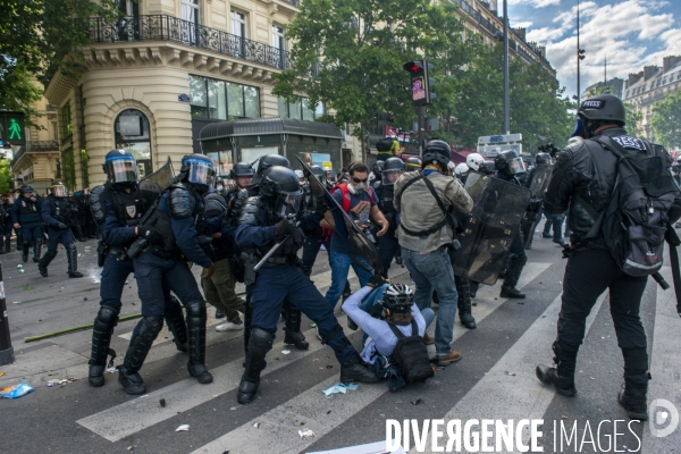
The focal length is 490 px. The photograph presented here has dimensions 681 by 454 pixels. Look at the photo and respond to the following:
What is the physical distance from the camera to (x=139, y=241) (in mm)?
3844

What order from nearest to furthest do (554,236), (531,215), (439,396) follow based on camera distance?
(439,396)
(531,215)
(554,236)

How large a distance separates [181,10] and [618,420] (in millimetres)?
20579

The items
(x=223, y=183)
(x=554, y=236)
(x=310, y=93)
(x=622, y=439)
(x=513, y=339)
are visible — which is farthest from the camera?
(x=310, y=93)

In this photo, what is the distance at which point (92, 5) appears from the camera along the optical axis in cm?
1405

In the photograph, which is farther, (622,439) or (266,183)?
(266,183)

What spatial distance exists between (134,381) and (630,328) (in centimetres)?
358

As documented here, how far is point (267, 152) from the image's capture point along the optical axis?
16.1 m

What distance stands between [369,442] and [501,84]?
92.8 ft

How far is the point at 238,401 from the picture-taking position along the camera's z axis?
3.53 meters

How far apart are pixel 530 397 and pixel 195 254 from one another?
270cm

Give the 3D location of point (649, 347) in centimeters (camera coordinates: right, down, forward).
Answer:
(280, 109, 441)

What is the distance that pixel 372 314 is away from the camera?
4.04 meters

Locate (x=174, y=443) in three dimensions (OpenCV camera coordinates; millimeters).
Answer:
(-1031, 1341, 3020)

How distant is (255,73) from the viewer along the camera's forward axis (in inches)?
857

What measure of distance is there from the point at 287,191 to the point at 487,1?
2012 inches

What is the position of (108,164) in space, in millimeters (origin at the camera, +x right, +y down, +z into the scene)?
(-1941, -527, 4070)

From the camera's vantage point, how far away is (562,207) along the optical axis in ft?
10.8

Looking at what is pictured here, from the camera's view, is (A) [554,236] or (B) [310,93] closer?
(A) [554,236]

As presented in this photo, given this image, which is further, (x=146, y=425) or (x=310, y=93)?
(x=310, y=93)

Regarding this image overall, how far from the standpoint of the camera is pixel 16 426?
3311mm

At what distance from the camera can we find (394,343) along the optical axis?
3719 mm

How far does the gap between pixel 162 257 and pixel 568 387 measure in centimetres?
319
